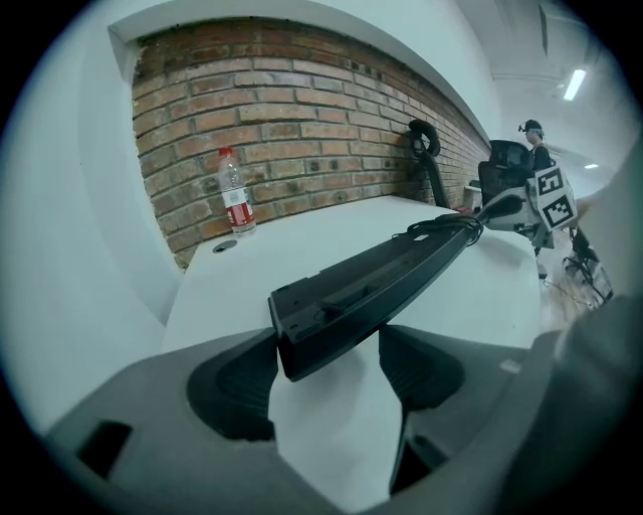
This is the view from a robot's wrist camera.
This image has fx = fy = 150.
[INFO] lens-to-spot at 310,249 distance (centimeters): 29.0
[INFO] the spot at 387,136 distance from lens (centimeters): 54.1
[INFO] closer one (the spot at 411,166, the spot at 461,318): spot at 461,318
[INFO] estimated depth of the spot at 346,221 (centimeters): 40.4
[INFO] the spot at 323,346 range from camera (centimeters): 9.0
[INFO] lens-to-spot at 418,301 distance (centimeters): 16.3
